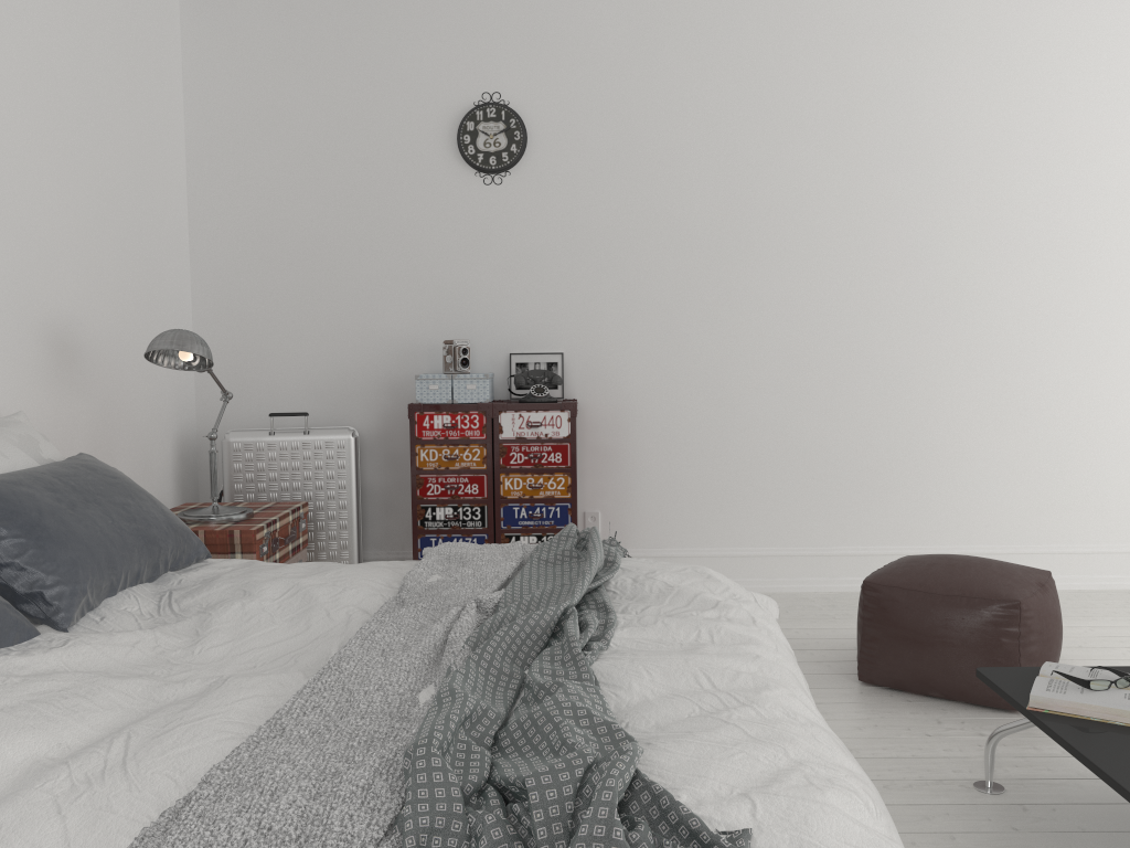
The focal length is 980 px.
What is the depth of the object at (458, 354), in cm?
449.1
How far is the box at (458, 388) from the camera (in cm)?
449.8
